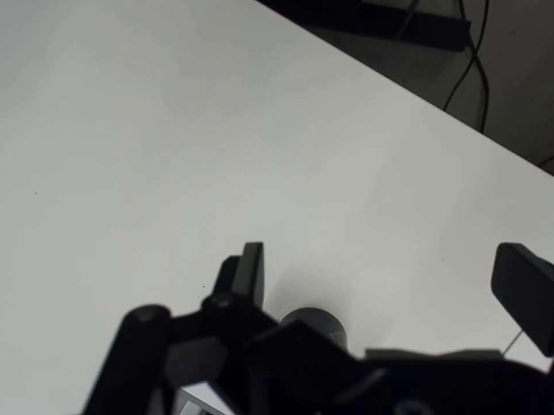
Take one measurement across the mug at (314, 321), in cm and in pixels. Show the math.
True size ≈ 6.5 cm
Edges: (290, 312), (345, 334)
Size in the image = √((345 - 290)² + (334 - 312)²) = 59 px
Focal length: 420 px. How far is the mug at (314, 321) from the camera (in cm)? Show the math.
Distance = focal length · true size / size in the image = 420 · 6.5 / 59 = 46.3 cm
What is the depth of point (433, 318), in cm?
46.1
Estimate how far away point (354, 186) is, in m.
0.44
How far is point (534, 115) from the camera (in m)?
1.22
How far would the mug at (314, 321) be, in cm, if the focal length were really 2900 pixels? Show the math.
Distance = focal length · true size / size in the image = 2900 · 6.5 / 59 = 319.5 cm
